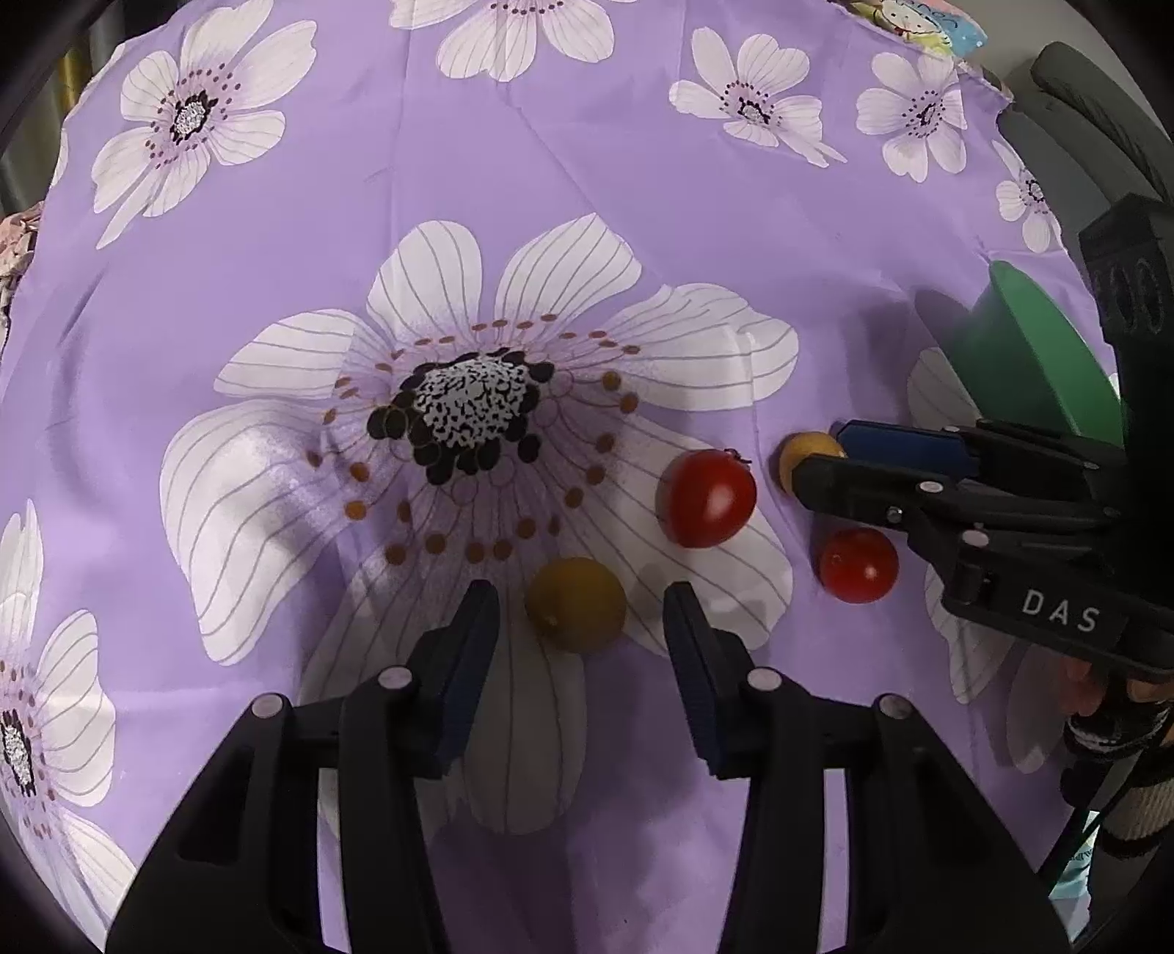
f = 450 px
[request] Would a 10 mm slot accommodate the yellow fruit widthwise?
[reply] Nope
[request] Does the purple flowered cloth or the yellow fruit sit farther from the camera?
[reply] Farther: the purple flowered cloth
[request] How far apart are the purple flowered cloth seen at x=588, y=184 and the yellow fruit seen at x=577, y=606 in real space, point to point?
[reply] It's about 235 mm.
